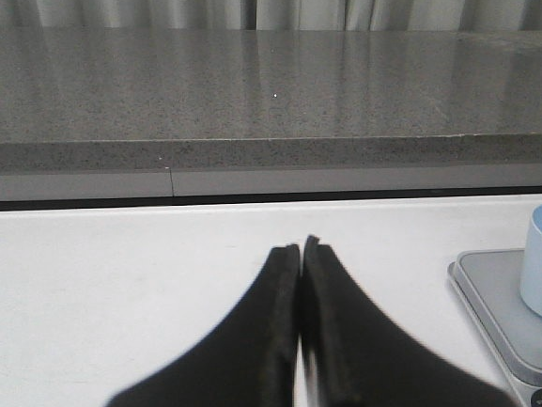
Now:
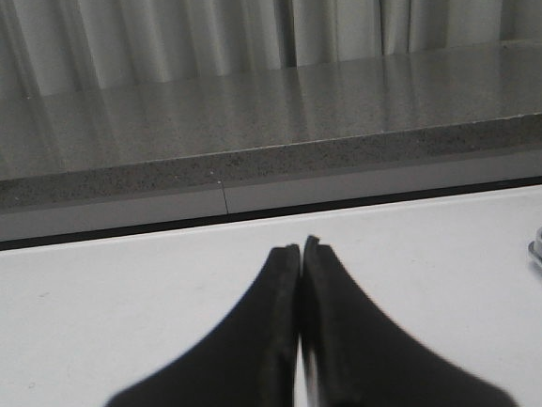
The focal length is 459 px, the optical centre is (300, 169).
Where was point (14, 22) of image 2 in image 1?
out of view
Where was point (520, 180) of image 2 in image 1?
[452, 190]
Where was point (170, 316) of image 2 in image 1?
[109, 309]
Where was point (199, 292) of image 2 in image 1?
[139, 285]
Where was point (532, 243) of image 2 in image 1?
[451, 265]
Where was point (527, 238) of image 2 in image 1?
[449, 253]
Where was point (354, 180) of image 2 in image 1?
[301, 176]
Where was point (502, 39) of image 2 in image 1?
[460, 29]
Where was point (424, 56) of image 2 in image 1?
[384, 39]
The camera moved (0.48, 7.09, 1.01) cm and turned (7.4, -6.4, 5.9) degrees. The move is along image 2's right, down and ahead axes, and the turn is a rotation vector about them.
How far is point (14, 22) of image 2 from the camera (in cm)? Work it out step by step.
Match in image 1: out of view, so can't triangulate
Depth by eye ≈ 109.3 cm
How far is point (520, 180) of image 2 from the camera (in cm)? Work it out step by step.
Match in image 1: (452, 190)
Lens distortion: small
Without the rotation = (452, 190) rotated by (-7.4, 6.4, -5.9) degrees = (518, 233)
Disparity in y = 233 − 180 = 53 px
Pixels from centre = 233 − 169 = 64 px
Depth = (focal length × move down − pixels from centre × move ahead) / disparity = (459 × 7.09 − 64 × 1.01) / 53 = (3254.31 − 64.64) / 53 = 3189.67 / 53 = 60.2 cm
